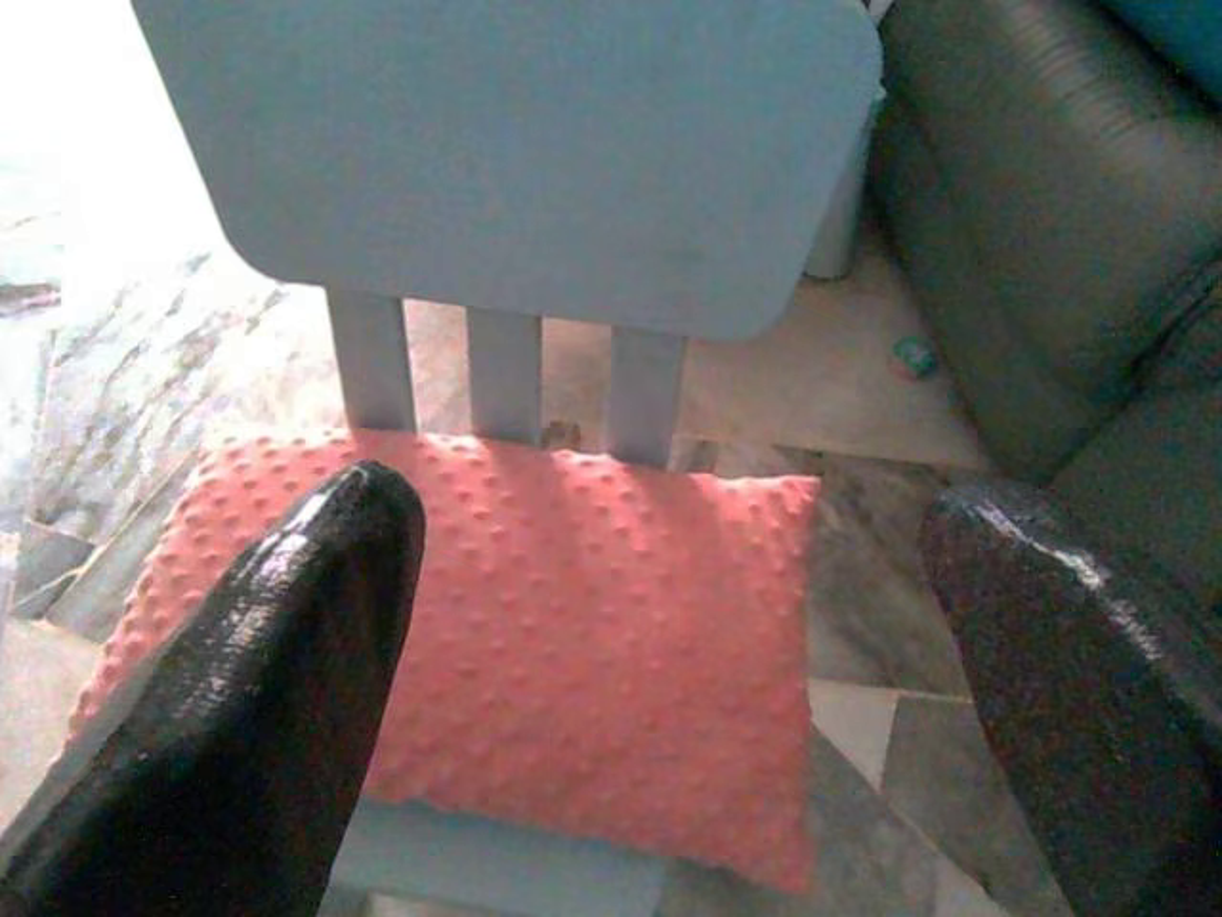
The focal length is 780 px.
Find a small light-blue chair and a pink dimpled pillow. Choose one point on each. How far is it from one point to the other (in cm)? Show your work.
Small light-blue chair: at (514, 153), depth ≈ 40.7 cm
Pink dimpled pillow: at (514, 631), depth ≈ 42.9 cm
Gap across the image ≈ 25.6 cm
Depth gap = 42.9 - 40.7 = 2.2 cm
Total distance = sqrt(gap across the image^2 + depth gap^2) = sqrt(25.6^2 + 2.2^2) = 25.7 cm
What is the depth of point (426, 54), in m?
0.38
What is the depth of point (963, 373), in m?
0.94
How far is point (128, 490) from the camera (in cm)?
94.3
